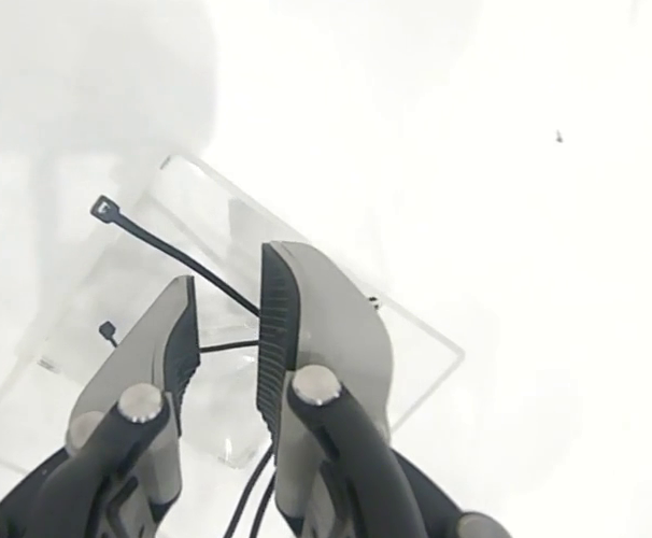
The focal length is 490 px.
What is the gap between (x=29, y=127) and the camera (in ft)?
0.404

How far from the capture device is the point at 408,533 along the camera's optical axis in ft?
0.227

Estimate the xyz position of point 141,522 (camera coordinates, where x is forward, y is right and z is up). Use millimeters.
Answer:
(76, -32, -43)

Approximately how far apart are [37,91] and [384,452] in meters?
0.127

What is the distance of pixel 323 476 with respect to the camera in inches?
3.16

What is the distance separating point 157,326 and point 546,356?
5.88 inches

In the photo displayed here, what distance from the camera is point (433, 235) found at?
0.167 m

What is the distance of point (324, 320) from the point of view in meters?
0.104

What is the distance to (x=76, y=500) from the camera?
0.064m

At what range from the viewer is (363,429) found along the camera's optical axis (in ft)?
0.273

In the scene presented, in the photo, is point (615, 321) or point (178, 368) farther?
point (615, 321)

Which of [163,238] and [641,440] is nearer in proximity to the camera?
[163,238]

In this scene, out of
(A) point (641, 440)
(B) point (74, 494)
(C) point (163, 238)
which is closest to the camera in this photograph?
(B) point (74, 494)

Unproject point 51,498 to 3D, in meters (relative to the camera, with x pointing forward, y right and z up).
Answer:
(0.064, -0.041, -0.035)

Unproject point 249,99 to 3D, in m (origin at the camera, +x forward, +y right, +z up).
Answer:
(0.138, -0.024, 0.049)

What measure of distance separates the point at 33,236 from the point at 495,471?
0.194 meters

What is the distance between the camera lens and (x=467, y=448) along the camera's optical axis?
0.200 m

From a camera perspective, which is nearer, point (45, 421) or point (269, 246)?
point (269, 246)

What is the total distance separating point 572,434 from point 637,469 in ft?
0.120

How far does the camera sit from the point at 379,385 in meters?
0.095

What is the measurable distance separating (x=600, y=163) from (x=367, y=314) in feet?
0.365

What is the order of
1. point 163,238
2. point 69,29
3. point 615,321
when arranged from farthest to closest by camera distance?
point 615,321
point 163,238
point 69,29
